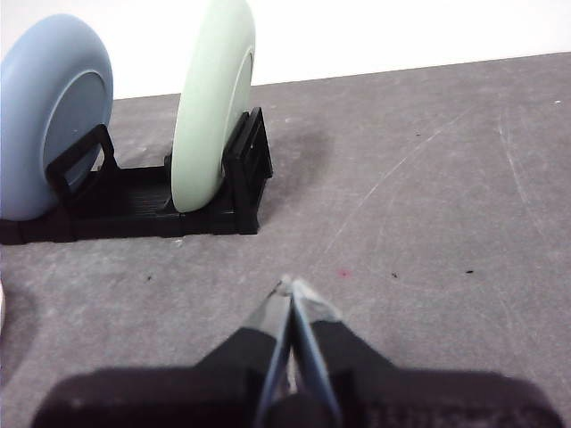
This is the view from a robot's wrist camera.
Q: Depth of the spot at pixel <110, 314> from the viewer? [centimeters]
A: 30.4
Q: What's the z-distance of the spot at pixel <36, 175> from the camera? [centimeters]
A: 34.5
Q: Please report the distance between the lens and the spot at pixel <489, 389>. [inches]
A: 2.2
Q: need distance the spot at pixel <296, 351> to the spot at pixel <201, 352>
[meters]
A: 0.174
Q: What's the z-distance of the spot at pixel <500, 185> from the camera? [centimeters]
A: 37.8
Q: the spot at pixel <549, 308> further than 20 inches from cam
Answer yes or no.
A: no
